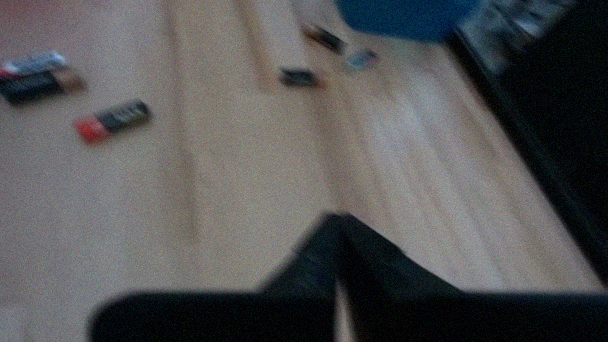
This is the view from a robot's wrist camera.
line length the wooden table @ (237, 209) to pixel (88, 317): 10.8 centimeters
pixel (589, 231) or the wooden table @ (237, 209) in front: The wooden table @ (237, 209)
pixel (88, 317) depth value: 17.2 centimeters
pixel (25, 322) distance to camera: 16.3 centimeters
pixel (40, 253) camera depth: 18.0 centimeters
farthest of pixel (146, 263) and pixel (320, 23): Pixel (320, 23)
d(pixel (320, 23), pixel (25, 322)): 38.9 centimeters
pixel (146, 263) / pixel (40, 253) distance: 5.9 centimeters
